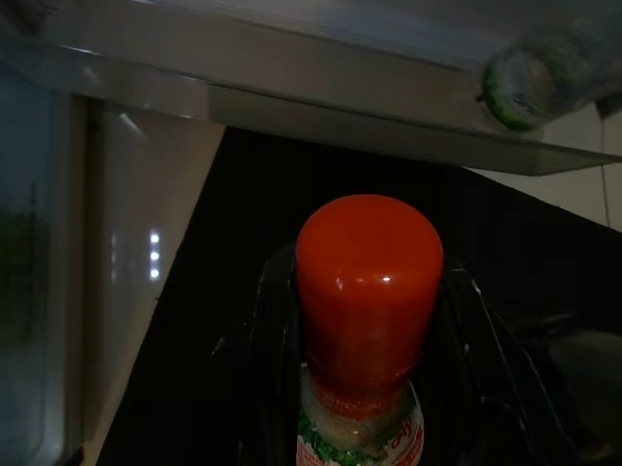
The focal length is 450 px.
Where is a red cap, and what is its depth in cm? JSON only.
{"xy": [367, 251], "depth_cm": 7.0}
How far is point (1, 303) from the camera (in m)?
0.432
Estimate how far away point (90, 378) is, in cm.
55.7
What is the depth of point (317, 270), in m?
0.069
